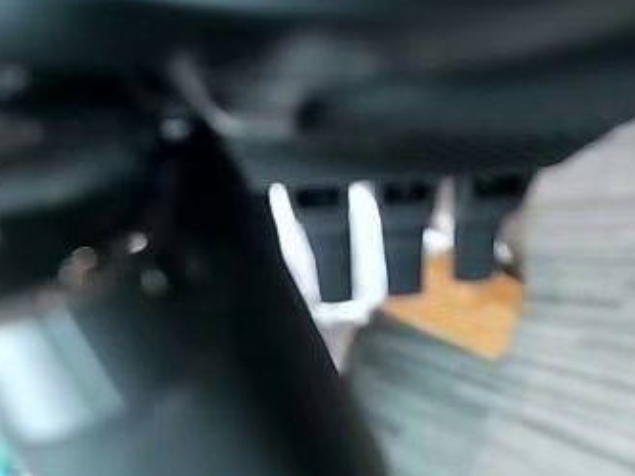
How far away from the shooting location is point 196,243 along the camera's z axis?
0.263 feet

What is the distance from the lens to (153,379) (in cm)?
7.5

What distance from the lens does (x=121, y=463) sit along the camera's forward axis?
79 millimetres

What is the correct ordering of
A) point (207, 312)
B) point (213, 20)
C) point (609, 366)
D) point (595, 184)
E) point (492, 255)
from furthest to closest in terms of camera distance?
point (595, 184)
point (609, 366)
point (492, 255)
point (207, 312)
point (213, 20)

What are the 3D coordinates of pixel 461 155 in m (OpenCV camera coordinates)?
(0.020, -0.011, 0.079)

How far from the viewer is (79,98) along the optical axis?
73mm

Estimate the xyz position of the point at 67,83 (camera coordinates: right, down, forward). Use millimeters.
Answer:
(-28, -17, 72)

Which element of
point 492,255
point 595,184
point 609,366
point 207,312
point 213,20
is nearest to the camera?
point 213,20

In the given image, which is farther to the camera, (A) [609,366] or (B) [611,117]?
(A) [609,366]

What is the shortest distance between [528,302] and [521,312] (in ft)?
0.079

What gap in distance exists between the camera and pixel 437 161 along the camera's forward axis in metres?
0.082

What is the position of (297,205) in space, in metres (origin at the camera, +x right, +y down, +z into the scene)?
(-0.004, -0.006, 0.110)

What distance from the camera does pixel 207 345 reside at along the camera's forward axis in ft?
0.258

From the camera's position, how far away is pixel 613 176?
963 mm

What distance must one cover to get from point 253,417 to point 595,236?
99.3cm

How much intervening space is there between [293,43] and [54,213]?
0.133 feet

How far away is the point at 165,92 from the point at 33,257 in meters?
0.027

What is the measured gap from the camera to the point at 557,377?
2.935 ft

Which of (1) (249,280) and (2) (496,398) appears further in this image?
(2) (496,398)

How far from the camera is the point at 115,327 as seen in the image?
0.074 metres

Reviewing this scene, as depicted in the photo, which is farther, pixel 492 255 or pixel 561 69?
pixel 492 255

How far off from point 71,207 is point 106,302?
0.045 ft

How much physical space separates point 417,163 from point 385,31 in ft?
0.095
